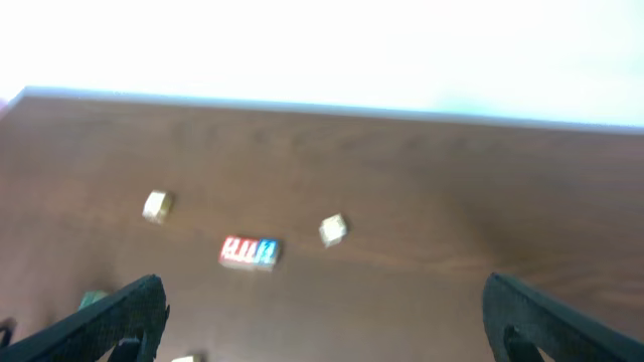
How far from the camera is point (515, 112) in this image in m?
0.678

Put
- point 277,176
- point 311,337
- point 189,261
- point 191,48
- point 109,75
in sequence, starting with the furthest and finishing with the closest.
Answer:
point 109,75 → point 191,48 → point 277,176 → point 189,261 → point 311,337

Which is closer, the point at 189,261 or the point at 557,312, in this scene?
the point at 557,312

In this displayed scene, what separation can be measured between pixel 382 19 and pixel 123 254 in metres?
0.643

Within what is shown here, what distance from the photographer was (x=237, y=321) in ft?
1.684

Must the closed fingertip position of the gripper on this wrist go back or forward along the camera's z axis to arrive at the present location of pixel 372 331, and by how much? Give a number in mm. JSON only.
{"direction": "forward", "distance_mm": 392}

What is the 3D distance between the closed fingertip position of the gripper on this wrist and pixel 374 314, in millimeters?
448

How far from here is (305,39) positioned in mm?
659

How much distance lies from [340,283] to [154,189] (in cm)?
42.6

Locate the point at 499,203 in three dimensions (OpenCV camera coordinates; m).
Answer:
(0.321, 0.043, 0.576)

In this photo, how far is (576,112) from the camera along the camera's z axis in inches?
25.49

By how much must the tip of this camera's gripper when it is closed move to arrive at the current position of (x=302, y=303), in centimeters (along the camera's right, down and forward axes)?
(-2.6, 16.2, 42.4)

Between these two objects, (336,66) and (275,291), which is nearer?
(275,291)

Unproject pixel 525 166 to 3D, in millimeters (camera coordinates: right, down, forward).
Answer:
(390, -25, 611)

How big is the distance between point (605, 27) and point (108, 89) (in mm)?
1083

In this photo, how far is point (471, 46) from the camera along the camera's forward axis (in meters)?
0.596

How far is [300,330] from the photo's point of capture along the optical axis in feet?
1.632

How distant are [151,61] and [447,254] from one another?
793mm

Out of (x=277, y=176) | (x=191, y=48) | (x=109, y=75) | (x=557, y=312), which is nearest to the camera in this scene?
(x=557, y=312)

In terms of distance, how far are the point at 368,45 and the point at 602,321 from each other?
585 mm

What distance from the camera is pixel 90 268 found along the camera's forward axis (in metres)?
0.587

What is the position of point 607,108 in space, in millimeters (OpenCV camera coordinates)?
(560, -139, 627)

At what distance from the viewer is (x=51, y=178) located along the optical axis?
0.713 m

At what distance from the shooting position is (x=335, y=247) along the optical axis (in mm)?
563

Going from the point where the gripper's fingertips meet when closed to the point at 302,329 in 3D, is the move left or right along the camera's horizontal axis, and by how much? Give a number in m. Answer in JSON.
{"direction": "left", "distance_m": 0.025}

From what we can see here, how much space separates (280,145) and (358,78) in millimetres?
221

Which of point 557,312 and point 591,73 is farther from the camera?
point 591,73
